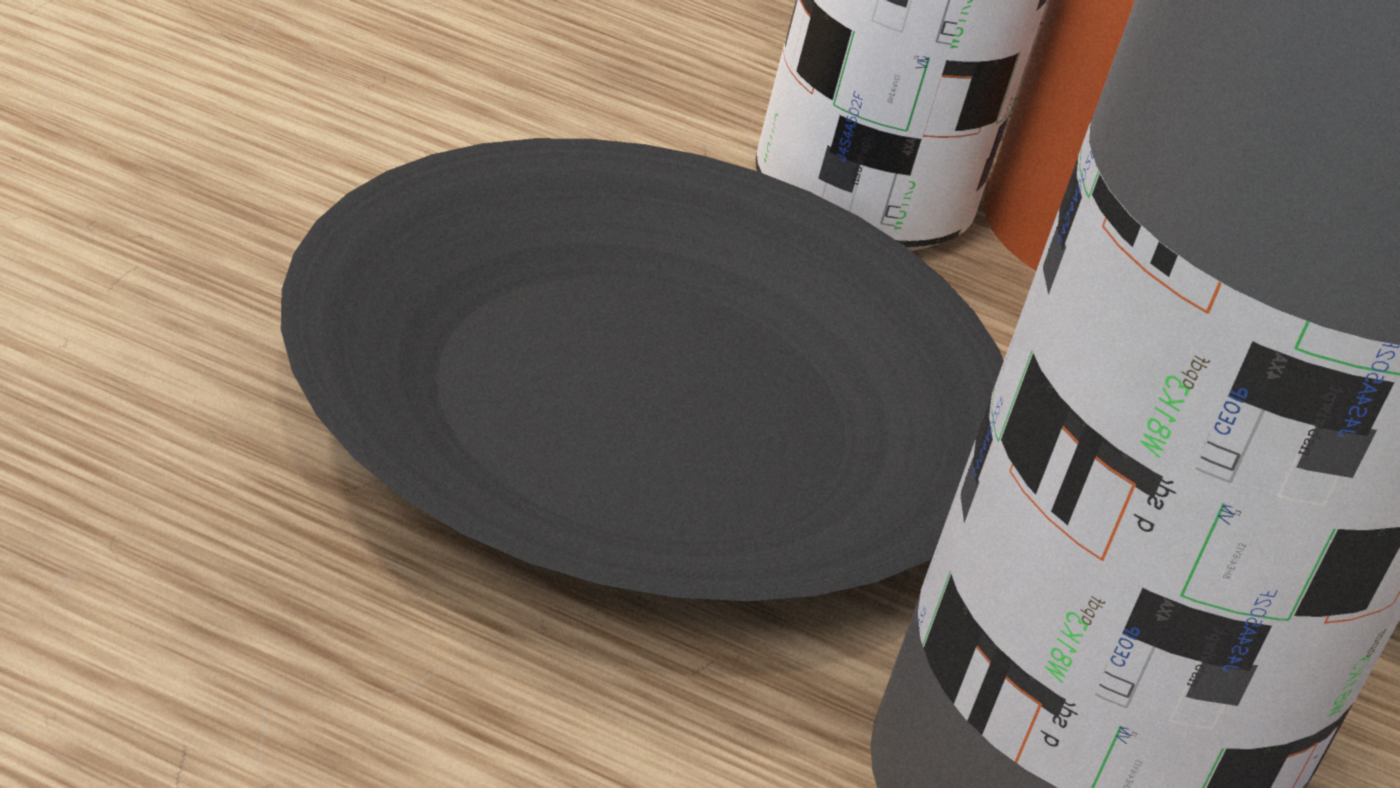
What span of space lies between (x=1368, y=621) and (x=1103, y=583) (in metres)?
0.049

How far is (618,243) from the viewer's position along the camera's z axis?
1.934 ft

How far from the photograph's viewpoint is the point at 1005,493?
1.323 ft

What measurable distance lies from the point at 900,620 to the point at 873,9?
0.174 m

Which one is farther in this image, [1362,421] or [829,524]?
[829,524]

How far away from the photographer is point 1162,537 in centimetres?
37.7

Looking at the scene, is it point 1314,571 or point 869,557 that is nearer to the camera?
point 1314,571

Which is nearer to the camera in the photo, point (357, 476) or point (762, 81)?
point (357, 476)

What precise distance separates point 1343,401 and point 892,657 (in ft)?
0.542

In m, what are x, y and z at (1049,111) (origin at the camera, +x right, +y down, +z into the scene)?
(0.100, -0.081, 0.619)

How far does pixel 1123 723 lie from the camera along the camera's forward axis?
40.1 centimetres

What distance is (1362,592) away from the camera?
383 millimetres

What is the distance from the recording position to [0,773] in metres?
0.416

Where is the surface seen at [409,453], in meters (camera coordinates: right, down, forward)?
(-0.067, 0.014, 0.494)

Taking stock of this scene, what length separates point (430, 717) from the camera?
45.0 cm

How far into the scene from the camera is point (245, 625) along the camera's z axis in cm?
46.0

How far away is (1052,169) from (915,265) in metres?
0.065
